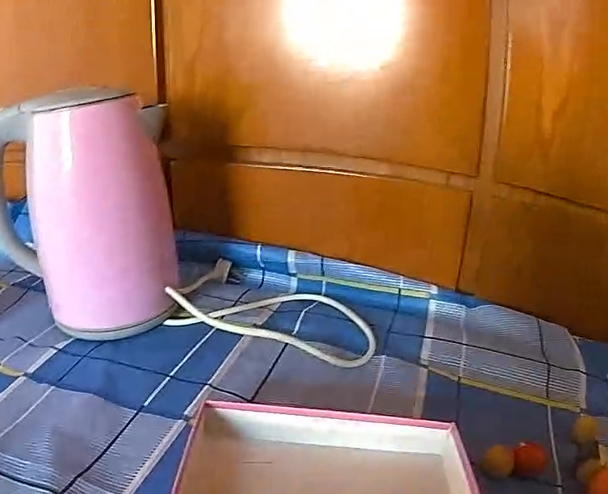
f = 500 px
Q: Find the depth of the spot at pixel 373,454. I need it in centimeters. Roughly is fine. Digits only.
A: 33
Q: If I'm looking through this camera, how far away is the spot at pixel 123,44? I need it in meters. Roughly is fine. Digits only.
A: 0.58
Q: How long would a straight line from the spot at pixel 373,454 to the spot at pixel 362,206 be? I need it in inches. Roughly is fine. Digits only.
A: 12
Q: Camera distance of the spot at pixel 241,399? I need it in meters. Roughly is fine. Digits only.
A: 0.39
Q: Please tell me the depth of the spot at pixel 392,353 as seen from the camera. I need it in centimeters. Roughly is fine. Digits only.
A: 47
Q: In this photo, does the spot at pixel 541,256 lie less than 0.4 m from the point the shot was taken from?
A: Nope
